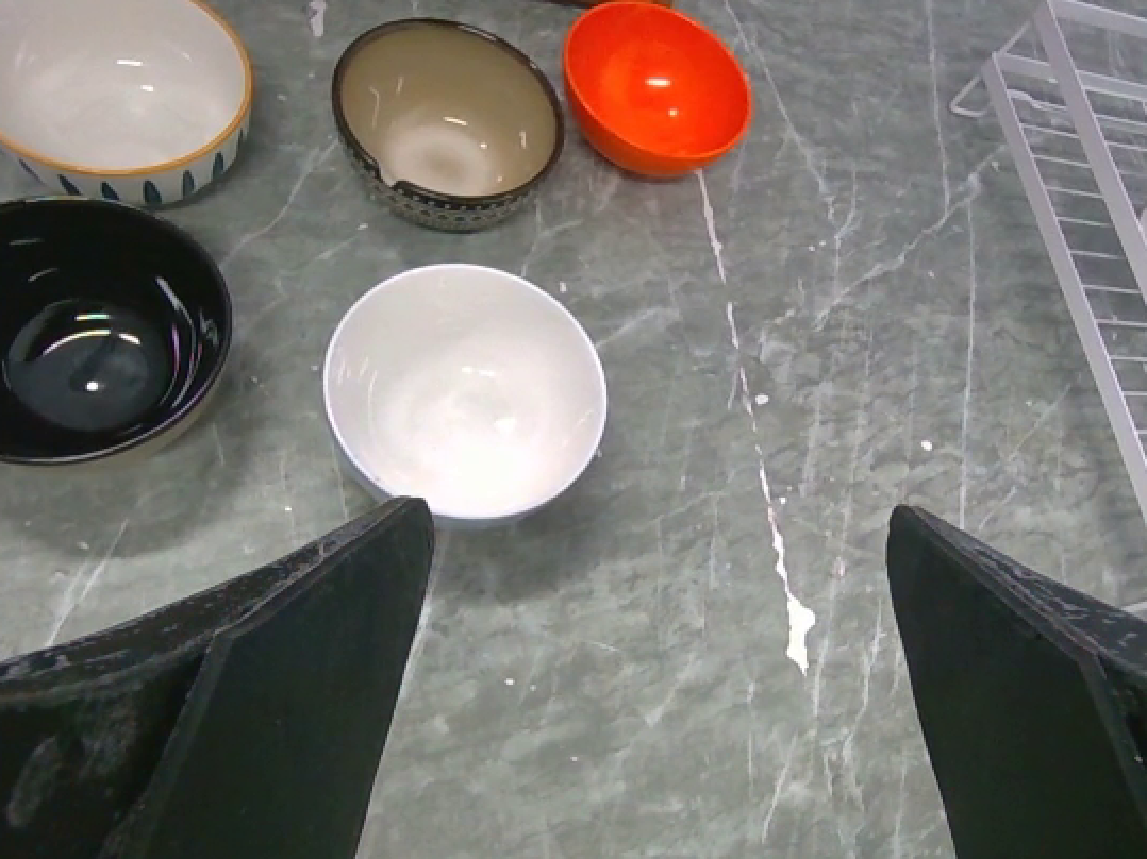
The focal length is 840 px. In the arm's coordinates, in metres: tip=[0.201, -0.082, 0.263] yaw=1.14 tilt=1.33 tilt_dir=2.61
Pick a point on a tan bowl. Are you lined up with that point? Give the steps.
Tan bowl: pixel (445, 113)
Spot straight below the gripper: (457, 687)
Offset right in the picture ≈ -0.044 m
Offset up in the picture ≈ 0.292 m
Picture right, in the arm's axes = (cos(yaw), sin(yaw)) = (cos(1.14), sin(1.14)) = (0.418, 0.909)
Picture up, in the arm's axes = (-sin(yaw), cos(yaw)) = (-0.909, 0.418)
Move = offset right × picture right + offset up × picture up = -0.044 × (0.418, 0.909) + 0.292 × (-0.909, 0.418) = (-0.284, 0.082) m
Target = tip + move = (0.201, -0.082) + (-0.284, 0.082) = (-0.083, 0.000) m
Length of the move = √((-0.284)² + 0.082²) = 0.296 m
Lined up (within 0.02 m)? 0.296 ≥ 0.02, so no
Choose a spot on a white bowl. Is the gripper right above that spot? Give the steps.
White bowl: pixel (464, 379)
Spot straight below the gripper: (457, 687)
Offset right in the picture ≈ -0.015 m
Offset up in the picture ≈ 0.138 m
Picture right, in the arm's axes = (cos(yaw), sin(yaw)) = (cos(1.14), sin(1.14)) = (0.418, 0.909)
Picture up, in the arm's axes = (-sin(yaw), cos(yaw)) = (-0.909, 0.418)
Move = offset right × picture right + offset up × picture up = -0.015 × (0.418, 0.909) + 0.138 × (-0.909, 0.418) = (-0.132, 0.044) m
Target = tip + move = (0.201, -0.082) + (-0.132, 0.044) = (0.069, -0.038) m
Length of the move = √((-0.132)² + 0.044²) = 0.139 m
Lined up (within 0.02 m)? 0.139 ≥ 0.02, so no
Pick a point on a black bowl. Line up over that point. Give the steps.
Black bowl: pixel (105, 305)
Spot straight below the gripper: (457, 687)
Offset right in the picture ≈ -0.169 m
Offset up in the picture ≈ 0.142 m
Picture right, in the arm's axes = (cos(yaw), sin(yaw)) = (cos(1.14), sin(1.14)) = (0.418, 0.909)
Picture up, in the arm's axes = (-sin(yaw), cos(yaw)) = (-0.909, 0.418)
Move = offset right × picture right + offset up × picture up = -0.169 × (0.418, 0.909) + 0.142 × (-0.909, 0.418) = (-0.200, -0.094) m
Target = tip + move = (0.201, -0.082) + (-0.200, -0.094) = (0.001, -0.176) m
Length of the move = √((-0.200)² + (-0.094)²) = 0.221 m
Lined up already (within 0.02 m)? 0.221 ≥ 0.02, so no
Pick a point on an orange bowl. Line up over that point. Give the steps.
Orange bowl: pixel (658, 94)
Spot straight below the gripper: (457, 687)
Offset right in the picture ≈ 0.076 m
Offset up in the picture ≈ 0.349 m
Picture right, in the arm's axes = (cos(yaw), sin(yaw)) = (cos(1.14), sin(1.14)) = (0.418, 0.909)
Picture up, in the arm's axes = (-sin(yaw), cos(yaw)) = (-0.909, 0.418)
Move = offset right × picture right + offset up × picture up = 0.076 × (0.418, 0.909) + 0.349 × (-0.909, 0.418) = (-0.285, 0.215) m
Target = tip + move = (0.201, -0.082) + (-0.285, 0.215) = (-0.084, 0.133) m
Length of the move = √((-0.285)² + 0.215²) = 0.357 m
Lined up already (within 0.02 m)? 0.357 ≥ 0.02, so no
